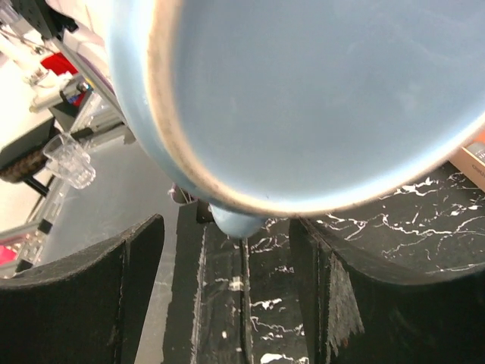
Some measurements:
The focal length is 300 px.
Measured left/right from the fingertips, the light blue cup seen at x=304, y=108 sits 2 cm right.
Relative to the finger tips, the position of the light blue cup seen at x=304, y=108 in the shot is higher.
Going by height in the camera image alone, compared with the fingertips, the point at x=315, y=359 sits lower.
